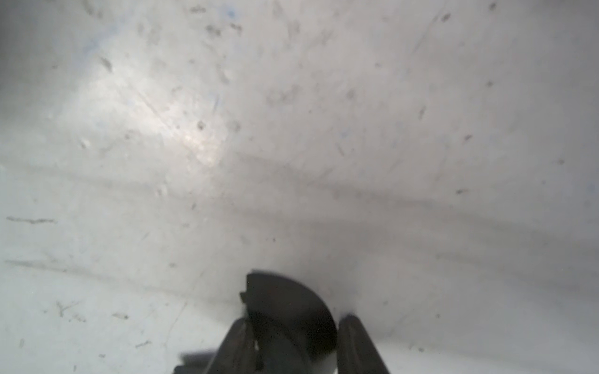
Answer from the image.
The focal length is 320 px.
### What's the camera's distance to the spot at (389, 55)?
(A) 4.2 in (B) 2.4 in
B

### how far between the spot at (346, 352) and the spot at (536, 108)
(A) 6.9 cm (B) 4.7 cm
A

